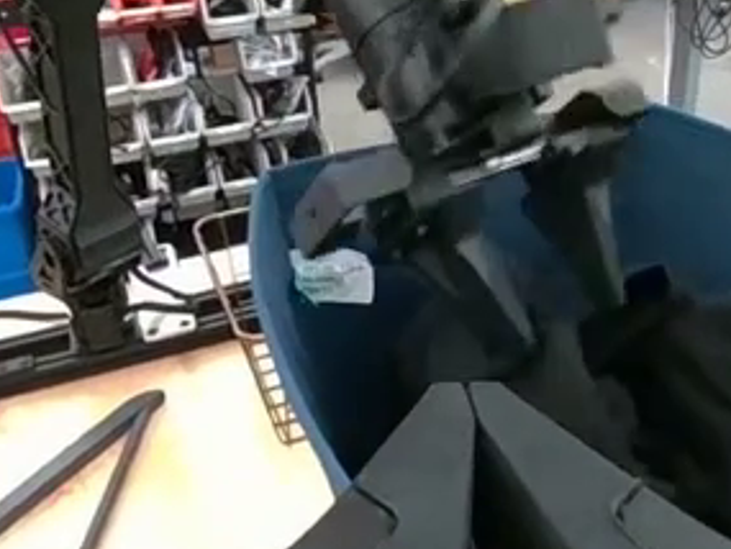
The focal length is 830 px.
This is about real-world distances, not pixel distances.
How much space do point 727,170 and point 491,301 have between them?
22.7cm

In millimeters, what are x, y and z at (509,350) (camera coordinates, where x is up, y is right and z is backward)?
(-33, 62, -357)

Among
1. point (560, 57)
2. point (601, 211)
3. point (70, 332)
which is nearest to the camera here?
point (560, 57)

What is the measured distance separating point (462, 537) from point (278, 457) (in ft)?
2.008

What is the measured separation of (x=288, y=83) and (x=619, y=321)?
2.066 metres

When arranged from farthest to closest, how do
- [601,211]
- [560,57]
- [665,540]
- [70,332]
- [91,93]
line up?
[70,332]
[91,93]
[601,211]
[560,57]
[665,540]

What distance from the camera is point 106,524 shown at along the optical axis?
61.1 cm

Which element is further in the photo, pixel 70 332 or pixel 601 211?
pixel 70 332

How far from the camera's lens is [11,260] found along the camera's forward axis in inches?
90.79

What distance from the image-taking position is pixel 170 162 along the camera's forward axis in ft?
8.205

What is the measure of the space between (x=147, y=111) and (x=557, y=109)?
7.201 ft

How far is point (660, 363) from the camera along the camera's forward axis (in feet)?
1.397

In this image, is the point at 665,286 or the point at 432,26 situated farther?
the point at 665,286

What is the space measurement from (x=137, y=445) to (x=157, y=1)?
6.357ft

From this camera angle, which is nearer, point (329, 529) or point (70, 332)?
point (329, 529)

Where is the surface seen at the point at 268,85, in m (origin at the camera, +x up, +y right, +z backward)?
(0.553, -0.285, -2.441)

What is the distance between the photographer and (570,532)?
2.57 inches

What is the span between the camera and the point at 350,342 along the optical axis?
20.17 inches

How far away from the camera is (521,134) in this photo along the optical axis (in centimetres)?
36.4

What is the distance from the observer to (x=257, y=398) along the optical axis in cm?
72.7

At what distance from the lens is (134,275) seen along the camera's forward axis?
874 mm

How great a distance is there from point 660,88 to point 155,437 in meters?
3.508

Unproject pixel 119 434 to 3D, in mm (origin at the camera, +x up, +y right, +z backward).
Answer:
(-134, -205, -695)
